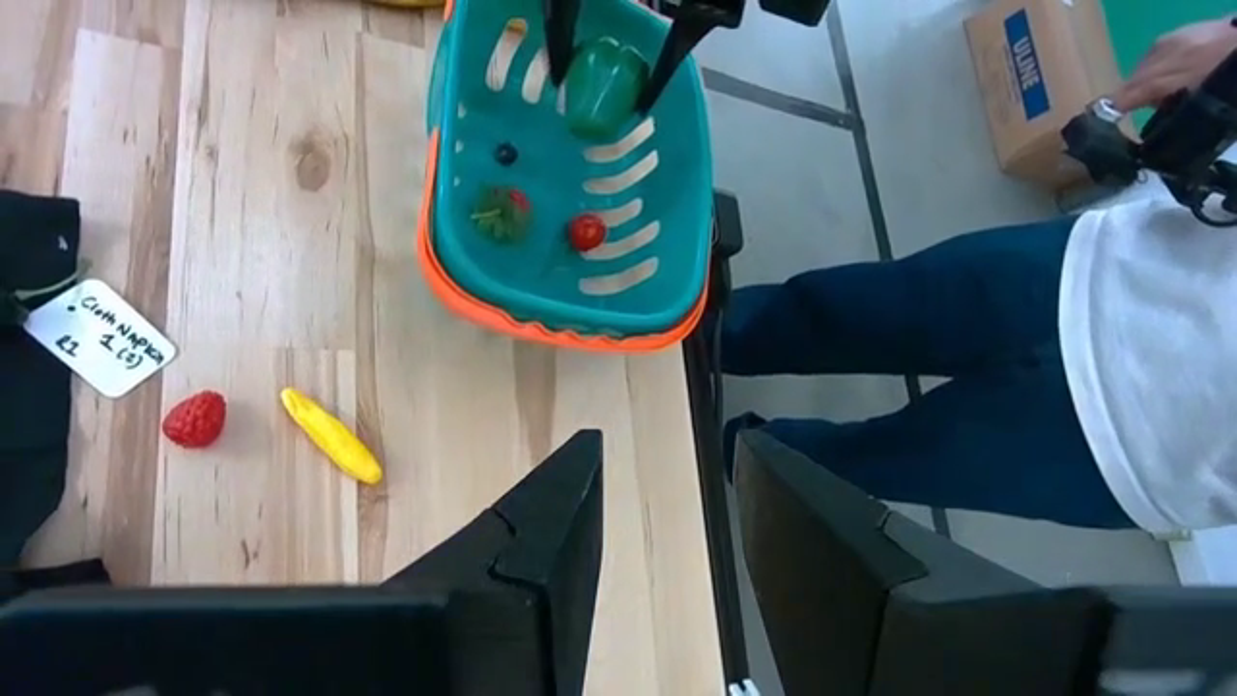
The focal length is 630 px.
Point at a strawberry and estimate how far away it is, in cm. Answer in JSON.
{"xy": [196, 418], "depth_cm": 29.1}
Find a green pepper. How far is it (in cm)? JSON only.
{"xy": [605, 82], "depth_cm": 32.8}
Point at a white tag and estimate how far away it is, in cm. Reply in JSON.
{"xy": [101, 339], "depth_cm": 29.0}
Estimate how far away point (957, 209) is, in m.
2.43
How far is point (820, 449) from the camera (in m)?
1.05
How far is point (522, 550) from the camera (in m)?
0.06
